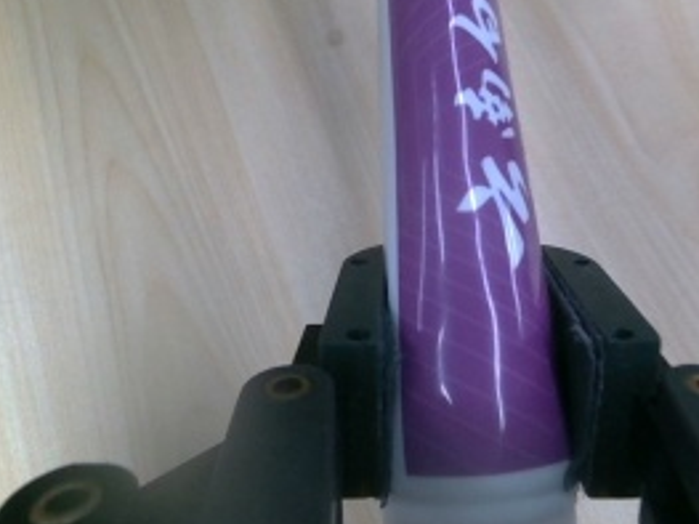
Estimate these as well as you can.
1. camera to pixel 166,331 distance pls
Answer in mm. Leave out the unit.
176
2. camera to pixel 376,174 distance pls
Answer in mm. Leave out the unit.
185
3. camera to pixel 508,293 distance pls
Answer in mm. Leave out the unit.
80
4. camera to pixel 49,440 distance pls
Answer in mm. Leave out the unit.
170
5. camera to pixel 314,275 distance pls
Answer in mm. Leave out the unit.
178
6. camera to pixel 118,179 distance pls
Answer in mm. Leave out the unit.
187
7. Please estimate how far pixel 91,6 lies from pixel 49,440. Answer in mm. Leave out the unit.
139
8. Give the depth of pixel 91,6 relative to the camera. Answer in mm. Leave out the unit.
203
